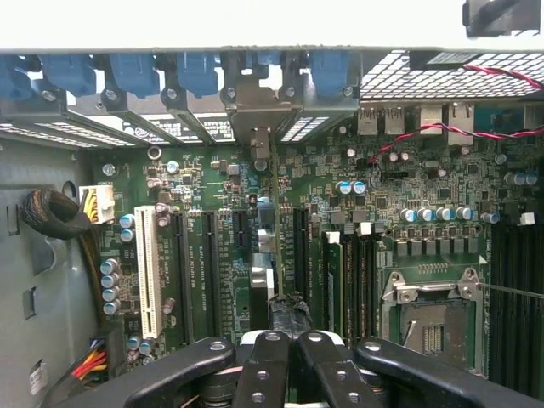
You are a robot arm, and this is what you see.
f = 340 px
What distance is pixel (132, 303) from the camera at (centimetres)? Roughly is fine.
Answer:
Close to 23 centimetres.
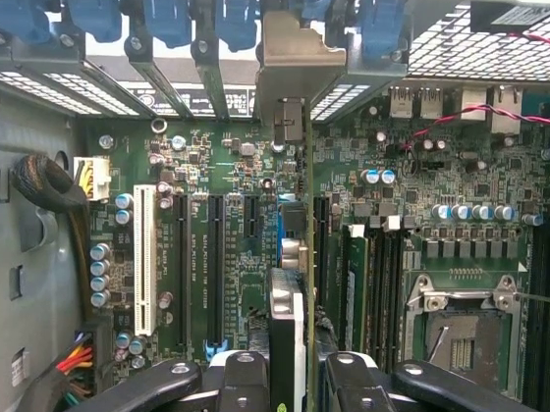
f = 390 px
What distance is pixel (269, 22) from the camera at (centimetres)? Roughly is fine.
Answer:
Close to 12 centimetres.
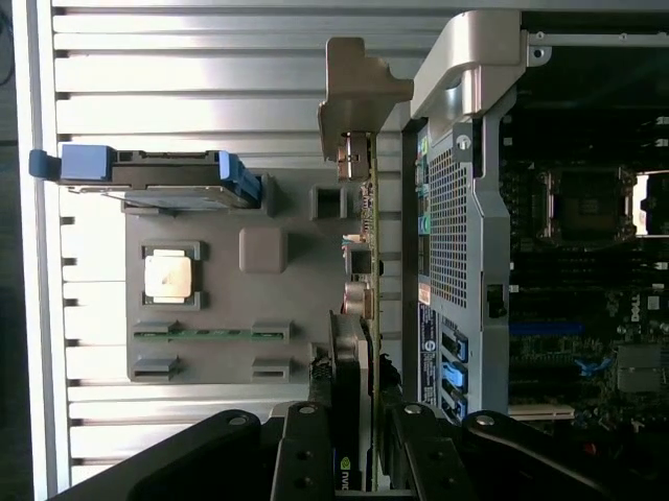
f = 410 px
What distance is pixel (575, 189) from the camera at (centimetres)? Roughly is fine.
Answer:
Close to 39 centimetres.
